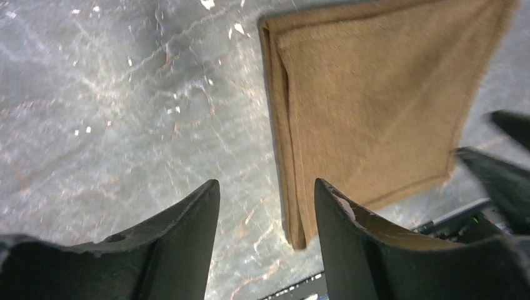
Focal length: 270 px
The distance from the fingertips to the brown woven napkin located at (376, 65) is 16.1 centimeters.
